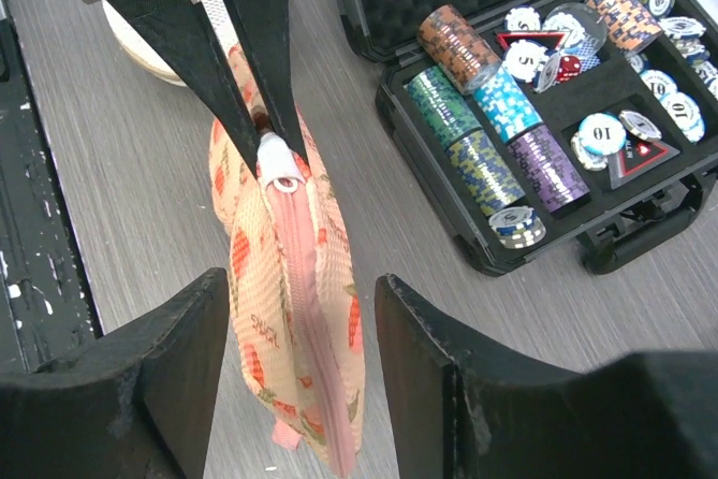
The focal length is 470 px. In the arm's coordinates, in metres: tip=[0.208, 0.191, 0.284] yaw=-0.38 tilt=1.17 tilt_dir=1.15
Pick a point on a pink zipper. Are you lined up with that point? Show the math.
Pink zipper: pixel (286, 188)
Where the gripper would land, going straight down: (300, 283)
Gap right in the picture ≈ -0.006 m
Gap up in the picture ≈ 0.029 m
Picture right, in the arm's axes = (cos(yaw), sin(yaw)) = (cos(-0.38), sin(-0.38)) = (0.929, -0.371)
Picture up, in the arm's axes = (-sin(yaw), cos(yaw)) = (0.371, 0.929)
Move = gap right · picture right + gap up · picture up = -0.006 · (0.929, -0.371) + 0.029 · (0.371, 0.929) = (0.005, 0.029) m
Target = tip + move = (0.208, 0.191) + (0.005, 0.029) = (0.213, 0.220) m
Length of the move = √(0.005² + 0.029²) = 0.029 m
Lined up (within 0.02 m)? 0.029 ≥ 0.02, so no
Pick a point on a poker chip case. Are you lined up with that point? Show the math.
Poker chip case: pixel (627, 218)
Where the gripper would land, going straight down: (300, 283)
Gap right in the picture ≈ 0.311 m
Gap up in the picture ≈ 0.100 m
Picture right, in the arm's axes = (cos(yaw), sin(yaw)) = (cos(-0.38), sin(-0.38)) = (0.929, -0.371)
Picture up, in the arm's axes = (-sin(yaw), cos(yaw)) = (0.371, 0.929)
Move = gap right · picture right + gap up · picture up = 0.311 · (0.929, -0.371) + 0.100 · (0.371, 0.929) = (0.326, -0.022) m
Target = tip + move = (0.208, 0.191) + (0.326, -0.022) = (0.534, 0.169) m
Length of the move = √(0.326² + (-0.022)²) = 0.327 m
Lined up (within 0.02 m)? 0.327 ≥ 0.02, so no
